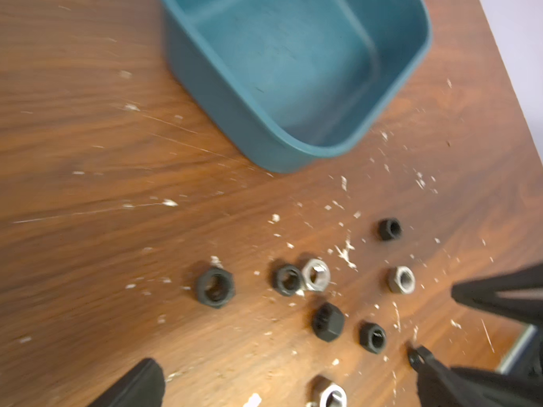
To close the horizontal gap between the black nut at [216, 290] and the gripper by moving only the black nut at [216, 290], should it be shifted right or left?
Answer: right
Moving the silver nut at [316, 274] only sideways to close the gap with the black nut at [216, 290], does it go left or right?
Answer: left
